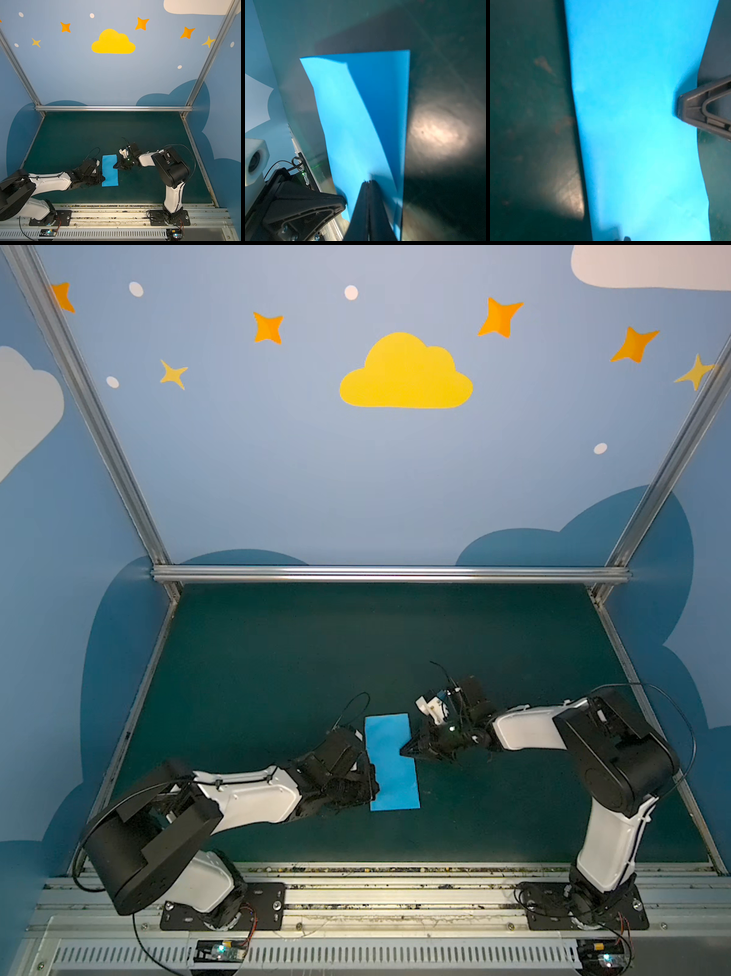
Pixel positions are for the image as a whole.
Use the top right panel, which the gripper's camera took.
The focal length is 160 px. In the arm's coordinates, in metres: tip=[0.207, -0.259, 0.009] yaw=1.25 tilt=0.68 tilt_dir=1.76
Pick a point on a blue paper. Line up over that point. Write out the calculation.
Blue paper: pixel (638, 131)
Going straight down, the gripper lands at: (619, 237)
Offset right in the image ≈ 0.012 m
Offset up in the image ≈ 0.058 m
Image right, in the arm's axes = (cos(yaw), sin(yaw)) = (cos(1.25), sin(1.25)) = (0.315, 0.949)
Image up, in the arm's axes = (-sin(yaw), cos(yaw)) = (-0.949, 0.315)
Move = offset right × image right + offset up × image up = 0.012 × (0.315, 0.949) + 0.058 × (-0.949, 0.315) = (-0.051, 0.030) m
Target = tip + move = (0.207, -0.259) + (-0.051, 0.030) = (0.156, -0.229) m
Length of the move = √((-0.051)² + 0.030²) = 0.059 m
Lined up before moving (within 0.02 m)? 0.059 ≥ 0.02, so no
